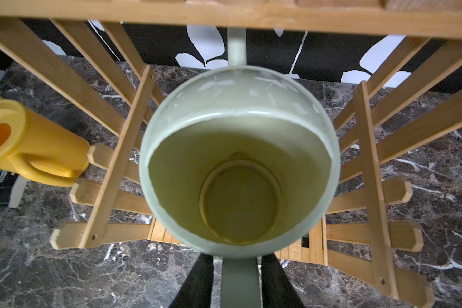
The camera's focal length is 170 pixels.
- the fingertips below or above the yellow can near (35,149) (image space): below
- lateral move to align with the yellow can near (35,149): 30 cm left
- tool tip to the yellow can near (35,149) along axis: 17 cm
